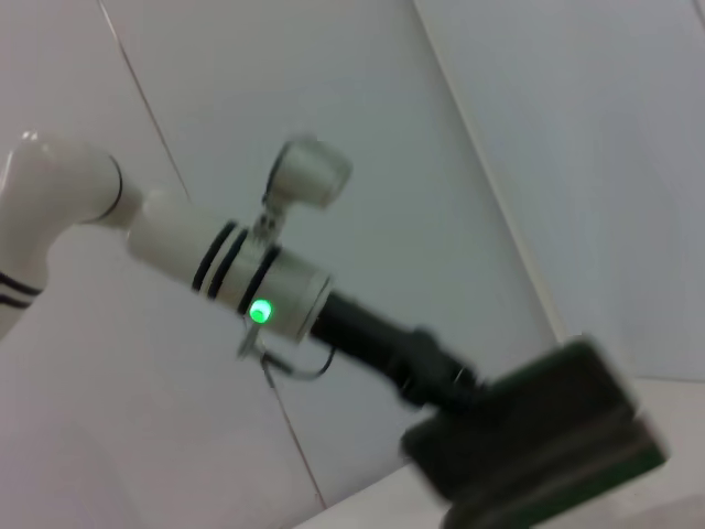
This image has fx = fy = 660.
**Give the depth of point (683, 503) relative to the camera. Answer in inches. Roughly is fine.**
Roughly 19 in.

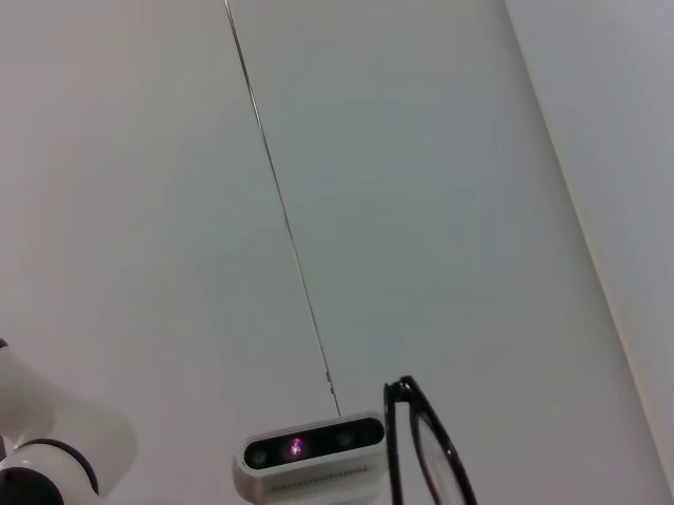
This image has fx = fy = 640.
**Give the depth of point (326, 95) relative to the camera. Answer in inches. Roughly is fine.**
Roughly 31 in.

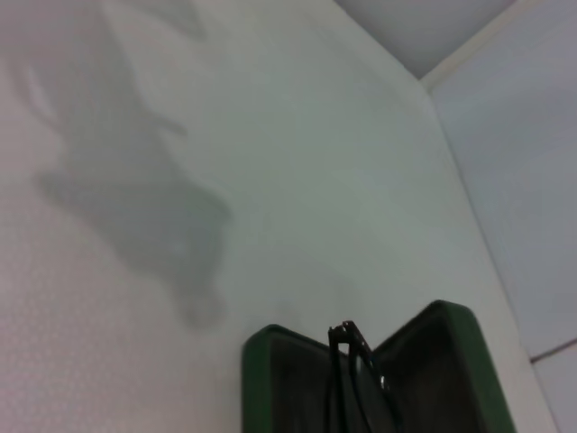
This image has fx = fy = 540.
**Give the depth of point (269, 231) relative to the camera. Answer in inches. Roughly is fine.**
Roughly 11 in.

